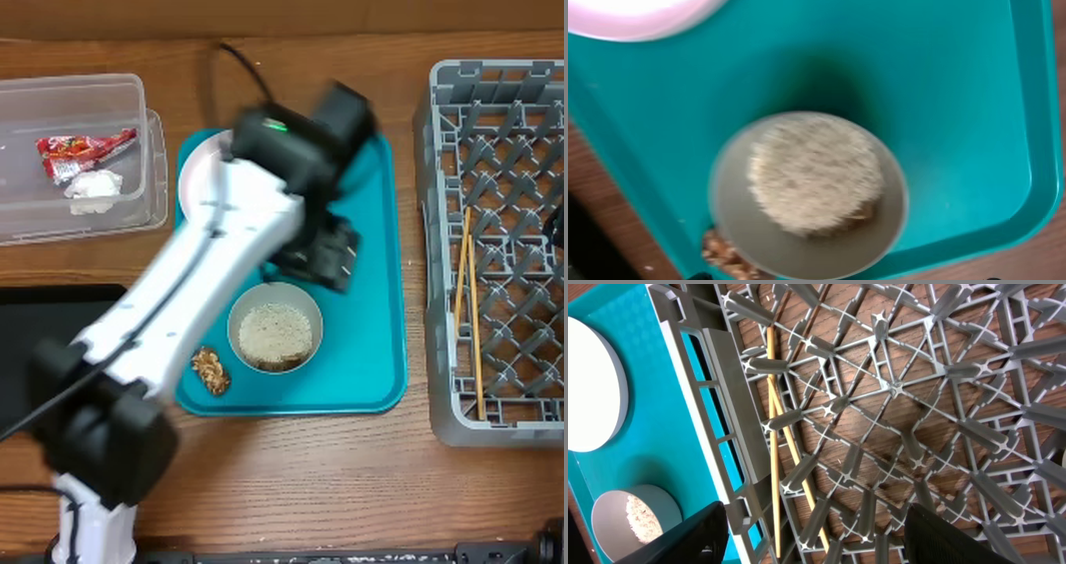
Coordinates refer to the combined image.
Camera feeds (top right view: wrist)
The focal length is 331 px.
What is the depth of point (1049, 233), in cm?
27.0
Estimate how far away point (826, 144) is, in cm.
22.4
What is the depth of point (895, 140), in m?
0.23
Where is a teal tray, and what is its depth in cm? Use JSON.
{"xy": [959, 113], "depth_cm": 22.6}
